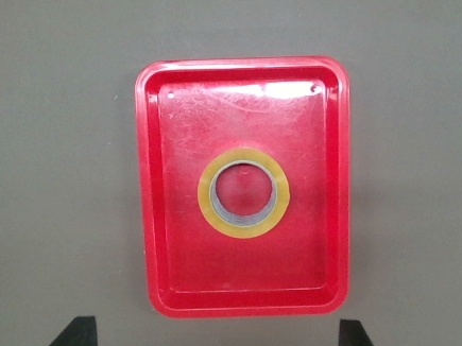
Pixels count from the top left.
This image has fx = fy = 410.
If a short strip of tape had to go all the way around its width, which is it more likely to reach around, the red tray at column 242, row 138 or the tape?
the tape
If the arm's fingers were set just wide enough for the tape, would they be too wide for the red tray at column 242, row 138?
no
